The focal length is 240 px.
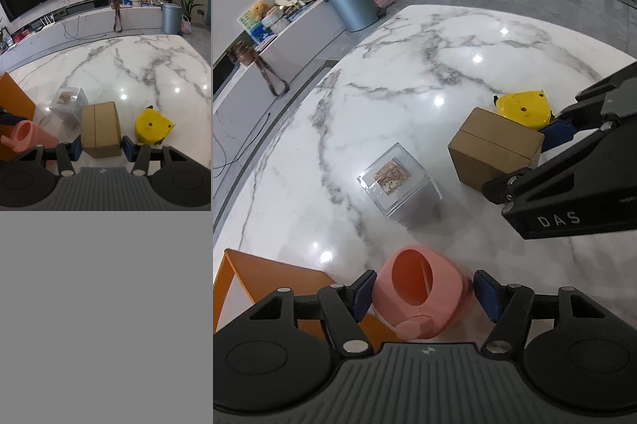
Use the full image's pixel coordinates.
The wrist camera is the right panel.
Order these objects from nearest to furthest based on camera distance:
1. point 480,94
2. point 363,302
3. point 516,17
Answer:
point 363,302
point 480,94
point 516,17

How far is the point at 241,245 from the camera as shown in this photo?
291 mm

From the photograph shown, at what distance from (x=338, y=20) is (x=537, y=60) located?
5.265 ft

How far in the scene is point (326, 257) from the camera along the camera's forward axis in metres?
0.237

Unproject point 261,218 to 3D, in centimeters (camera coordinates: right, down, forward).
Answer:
(-23.3, 0.8, 29.1)

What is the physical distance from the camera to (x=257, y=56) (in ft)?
3.076

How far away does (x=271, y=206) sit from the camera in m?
0.291

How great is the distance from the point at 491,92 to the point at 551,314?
24.1cm

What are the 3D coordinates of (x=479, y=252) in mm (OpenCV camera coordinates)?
(45, 33, 196)

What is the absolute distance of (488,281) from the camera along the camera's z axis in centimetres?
11.5

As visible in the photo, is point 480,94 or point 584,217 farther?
point 480,94

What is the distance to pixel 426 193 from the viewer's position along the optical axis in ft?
0.636

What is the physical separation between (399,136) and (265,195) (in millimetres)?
219

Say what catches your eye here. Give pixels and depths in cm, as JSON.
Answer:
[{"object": "pink cup", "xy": [418, 298], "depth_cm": 13.2}]

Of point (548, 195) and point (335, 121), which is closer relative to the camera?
point (548, 195)

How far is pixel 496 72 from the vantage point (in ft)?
0.831

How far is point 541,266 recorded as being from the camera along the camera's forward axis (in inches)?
6.97

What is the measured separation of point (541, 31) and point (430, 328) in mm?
404
